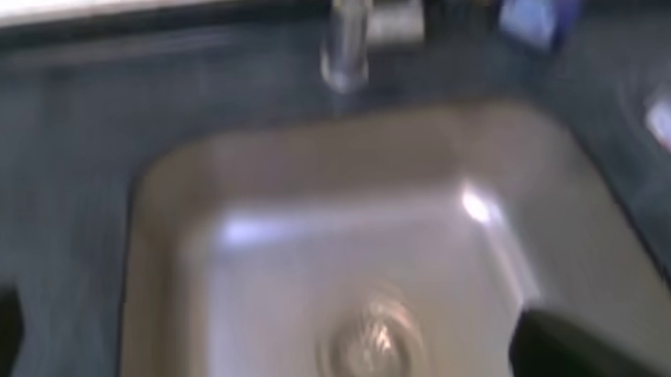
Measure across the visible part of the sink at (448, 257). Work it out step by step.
True size ≈ 41.3 cm
Edge pixels: (128, 257), (647, 257)
Size in the image = 647 - 128 = 519 px
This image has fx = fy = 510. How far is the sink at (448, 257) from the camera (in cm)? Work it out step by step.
Distance = focal length · true size / size in the image = 510 · 41.3 / 519 = 40.6 cm
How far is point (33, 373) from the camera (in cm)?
37.0
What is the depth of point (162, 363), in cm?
37.2
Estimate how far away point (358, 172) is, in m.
0.460
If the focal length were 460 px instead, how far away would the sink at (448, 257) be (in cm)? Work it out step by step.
Distance = focal length · true size / size in the image = 460 · 41.3 / 519 = 36.6 cm
